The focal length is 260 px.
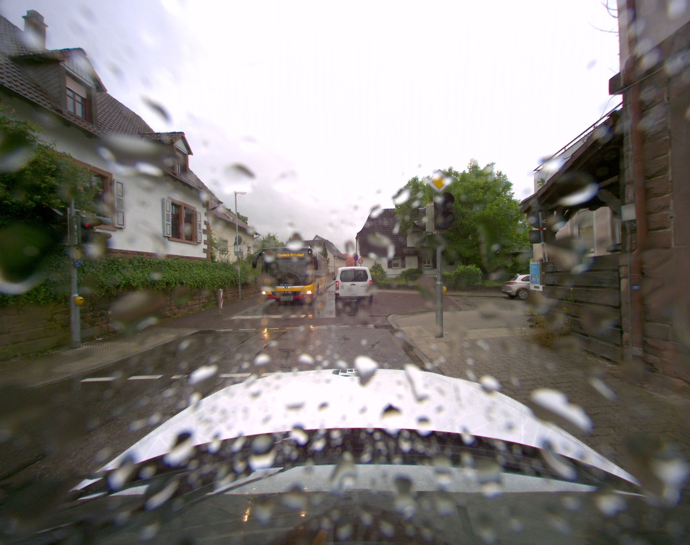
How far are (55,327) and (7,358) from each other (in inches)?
36.0

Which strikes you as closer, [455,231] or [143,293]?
[143,293]

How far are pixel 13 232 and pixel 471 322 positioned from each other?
412 inches

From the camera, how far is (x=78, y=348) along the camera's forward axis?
5.73 m

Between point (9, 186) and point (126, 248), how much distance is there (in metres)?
6.63

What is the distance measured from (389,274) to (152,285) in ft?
78.9

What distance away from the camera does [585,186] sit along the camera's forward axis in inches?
183

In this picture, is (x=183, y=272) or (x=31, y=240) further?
(x=183, y=272)

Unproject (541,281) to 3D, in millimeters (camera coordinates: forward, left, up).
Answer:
(5280, -3909, -205)

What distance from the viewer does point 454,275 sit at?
19139 millimetres

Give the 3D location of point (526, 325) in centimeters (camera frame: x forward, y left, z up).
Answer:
(513, -352, -107)

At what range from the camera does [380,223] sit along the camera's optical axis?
108 feet

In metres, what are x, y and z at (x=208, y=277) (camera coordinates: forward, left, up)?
(11.77, 6.45, -0.28)

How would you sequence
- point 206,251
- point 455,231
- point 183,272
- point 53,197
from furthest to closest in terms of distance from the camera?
point 455,231 → point 206,251 → point 183,272 → point 53,197

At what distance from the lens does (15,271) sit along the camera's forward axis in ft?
16.9

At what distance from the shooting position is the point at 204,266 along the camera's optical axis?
1212cm

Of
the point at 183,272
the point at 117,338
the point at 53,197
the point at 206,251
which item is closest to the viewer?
the point at 53,197

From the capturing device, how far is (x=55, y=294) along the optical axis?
18.9 feet

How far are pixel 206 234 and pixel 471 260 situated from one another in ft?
82.8

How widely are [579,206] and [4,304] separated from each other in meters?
11.2

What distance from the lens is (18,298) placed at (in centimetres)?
509

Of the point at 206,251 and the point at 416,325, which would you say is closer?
the point at 416,325

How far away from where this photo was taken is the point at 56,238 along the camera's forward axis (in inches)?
216
